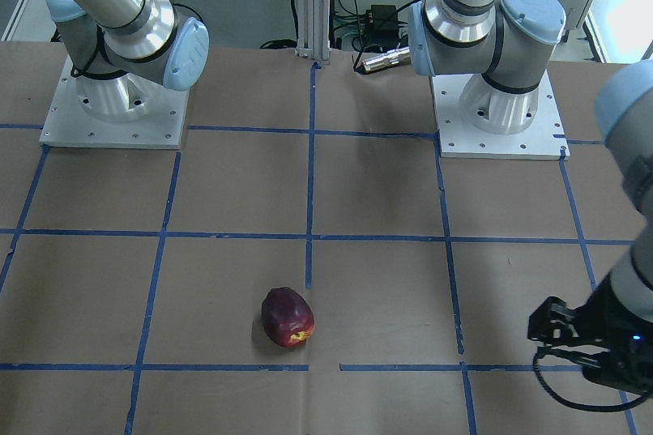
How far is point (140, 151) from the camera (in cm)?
104.2
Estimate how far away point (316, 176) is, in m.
1.032
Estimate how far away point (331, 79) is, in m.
1.163
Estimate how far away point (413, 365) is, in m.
0.862
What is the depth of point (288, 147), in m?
1.063
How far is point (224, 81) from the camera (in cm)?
115.3
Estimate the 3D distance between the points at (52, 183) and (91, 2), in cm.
38.2
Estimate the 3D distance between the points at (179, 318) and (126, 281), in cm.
11.0
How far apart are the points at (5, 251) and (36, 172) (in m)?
0.173
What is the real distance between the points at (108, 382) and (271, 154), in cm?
49.3
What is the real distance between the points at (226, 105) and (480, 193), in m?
0.525
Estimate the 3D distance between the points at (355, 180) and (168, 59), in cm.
36.8
